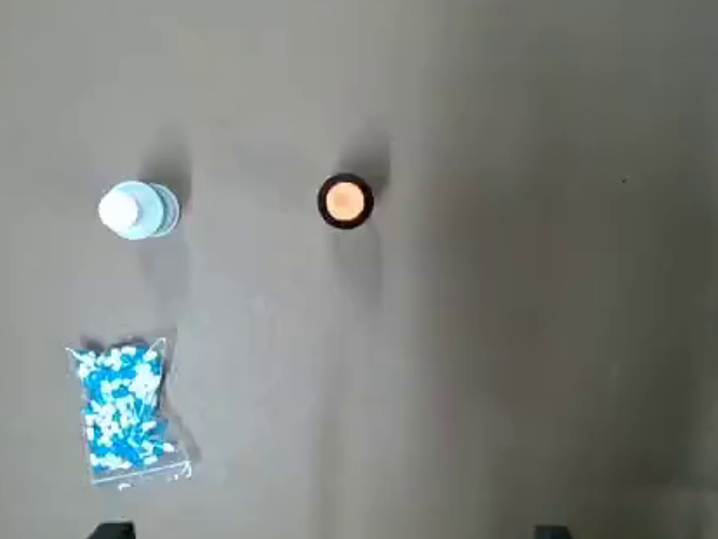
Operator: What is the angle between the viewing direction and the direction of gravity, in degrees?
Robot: 5 degrees
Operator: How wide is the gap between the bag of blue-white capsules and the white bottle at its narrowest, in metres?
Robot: 0.095 m
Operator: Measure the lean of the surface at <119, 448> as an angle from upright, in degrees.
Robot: 85 degrees
